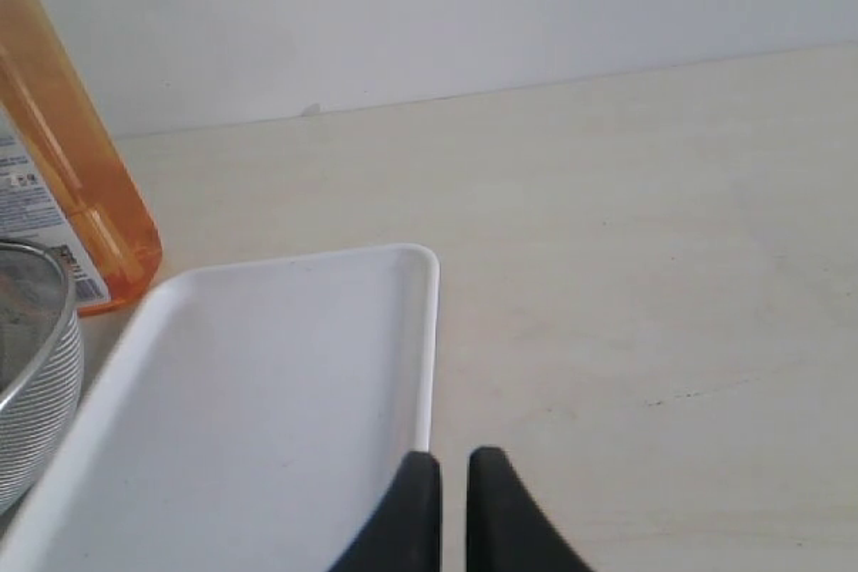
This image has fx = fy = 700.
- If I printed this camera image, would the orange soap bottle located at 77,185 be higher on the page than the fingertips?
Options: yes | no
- yes
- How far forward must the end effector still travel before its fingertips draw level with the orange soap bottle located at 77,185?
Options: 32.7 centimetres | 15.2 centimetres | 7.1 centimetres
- 32.7 centimetres
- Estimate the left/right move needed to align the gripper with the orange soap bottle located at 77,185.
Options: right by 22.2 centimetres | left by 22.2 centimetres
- left by 22.2 centimetres
